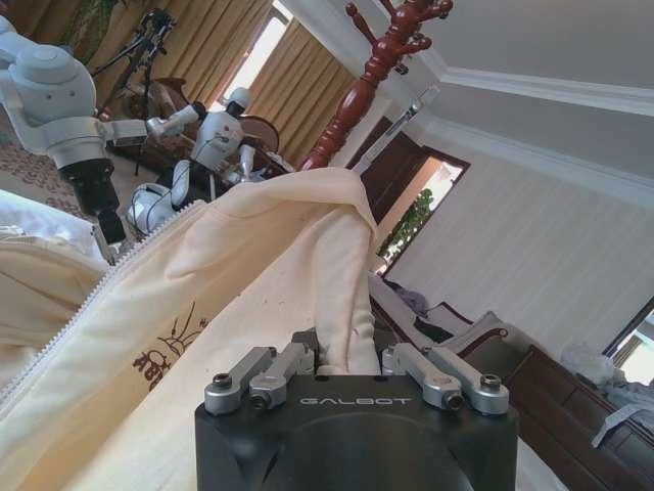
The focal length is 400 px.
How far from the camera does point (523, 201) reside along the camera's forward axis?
13.379ft

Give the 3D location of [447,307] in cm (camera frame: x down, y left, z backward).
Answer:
(60.8, -128.5, -412.1)

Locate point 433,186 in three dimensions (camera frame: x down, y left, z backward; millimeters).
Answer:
(-820, -1477, -5306)

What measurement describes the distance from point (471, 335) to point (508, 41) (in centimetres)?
227.4

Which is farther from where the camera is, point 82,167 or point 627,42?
point 627,42

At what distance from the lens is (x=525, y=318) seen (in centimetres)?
357.0

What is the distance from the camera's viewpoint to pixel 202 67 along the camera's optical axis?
180.85 inches

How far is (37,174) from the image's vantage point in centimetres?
228.9

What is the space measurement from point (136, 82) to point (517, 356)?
394.2 centimetres

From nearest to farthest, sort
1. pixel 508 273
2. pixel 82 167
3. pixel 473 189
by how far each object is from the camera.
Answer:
pixel 82 167 → pixel 508 273 → pixel 473 189

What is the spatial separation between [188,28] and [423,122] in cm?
316.1

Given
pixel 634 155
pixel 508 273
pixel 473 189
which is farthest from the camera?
pixel 473 189

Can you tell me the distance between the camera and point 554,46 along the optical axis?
2.749 m

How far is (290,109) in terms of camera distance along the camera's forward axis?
17.266ft

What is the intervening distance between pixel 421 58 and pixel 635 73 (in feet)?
6.315

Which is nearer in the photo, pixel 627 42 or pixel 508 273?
pixel 627 42

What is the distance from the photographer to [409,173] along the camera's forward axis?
5.591 metres

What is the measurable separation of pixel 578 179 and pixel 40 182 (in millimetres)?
4301

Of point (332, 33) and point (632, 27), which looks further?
point (332, 33)

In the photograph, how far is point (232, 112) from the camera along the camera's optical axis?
282.1 centimetres

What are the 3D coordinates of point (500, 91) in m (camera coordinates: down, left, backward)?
(-1.397, -1.583, -3.536)

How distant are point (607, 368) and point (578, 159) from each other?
6.574 ft

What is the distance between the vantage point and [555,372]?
2.771m
